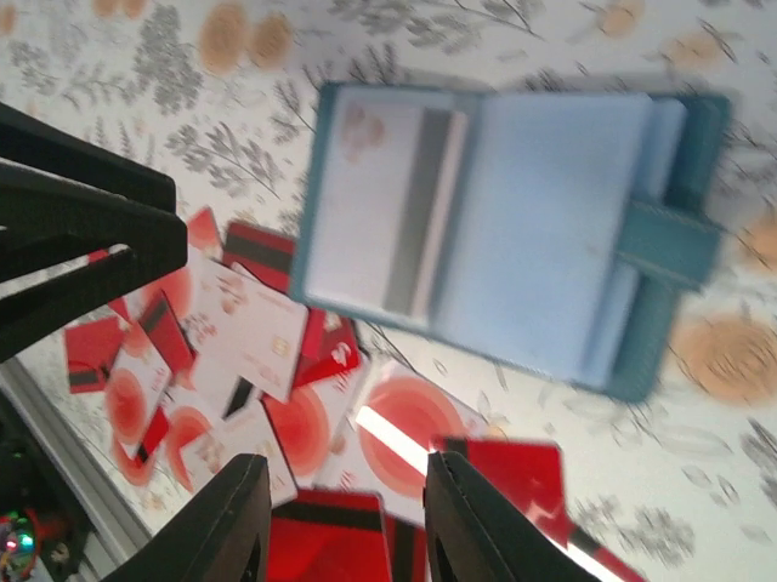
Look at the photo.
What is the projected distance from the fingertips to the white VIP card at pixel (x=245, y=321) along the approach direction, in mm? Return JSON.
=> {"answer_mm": 182}
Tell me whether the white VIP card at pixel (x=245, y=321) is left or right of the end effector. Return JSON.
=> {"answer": "left"}
